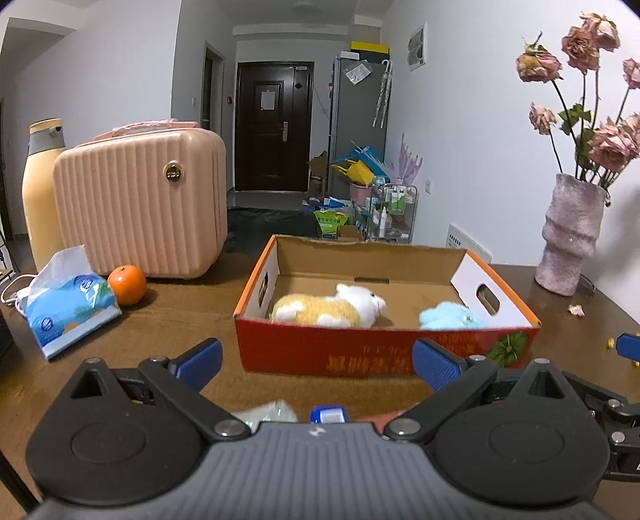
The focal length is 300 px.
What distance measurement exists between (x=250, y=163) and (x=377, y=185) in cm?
296.0

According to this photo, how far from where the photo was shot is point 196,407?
0.218ft

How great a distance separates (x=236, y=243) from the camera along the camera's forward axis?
1.24 metres

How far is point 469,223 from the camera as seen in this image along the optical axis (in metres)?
1.25

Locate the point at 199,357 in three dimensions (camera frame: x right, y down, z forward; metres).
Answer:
(-0.049, 0.037, 0.111)

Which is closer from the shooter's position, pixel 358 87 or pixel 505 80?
pixel 505 80

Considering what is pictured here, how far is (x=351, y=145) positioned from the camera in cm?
270.2

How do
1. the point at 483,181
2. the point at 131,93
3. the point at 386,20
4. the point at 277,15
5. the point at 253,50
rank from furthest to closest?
the point at 253,50 → the point at 277,15 → the point at 386,20 → the point at 131,93 → the point at 483,181

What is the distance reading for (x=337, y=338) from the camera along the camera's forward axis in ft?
0.85

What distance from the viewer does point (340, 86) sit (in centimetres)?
245.1

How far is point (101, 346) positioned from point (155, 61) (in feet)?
8.82

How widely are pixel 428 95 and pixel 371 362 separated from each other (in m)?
1.93

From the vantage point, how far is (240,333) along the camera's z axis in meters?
0.26

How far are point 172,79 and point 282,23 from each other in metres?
2.36

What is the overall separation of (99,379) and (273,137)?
4.64 m

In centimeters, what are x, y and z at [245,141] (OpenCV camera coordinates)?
(-112.7, -192.7, 421.4)

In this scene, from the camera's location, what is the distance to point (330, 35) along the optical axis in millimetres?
3421

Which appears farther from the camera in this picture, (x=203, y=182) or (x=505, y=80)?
(x=505, y=80)

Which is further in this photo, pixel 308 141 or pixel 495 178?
pixel 308 141

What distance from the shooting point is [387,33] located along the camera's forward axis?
7.706 ft

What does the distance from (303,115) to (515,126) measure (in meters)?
3.81

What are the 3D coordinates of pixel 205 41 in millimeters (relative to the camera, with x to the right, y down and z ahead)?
(-1232, -2451, 2387)

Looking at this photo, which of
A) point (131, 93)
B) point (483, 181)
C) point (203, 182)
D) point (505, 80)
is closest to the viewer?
point (203, 182)
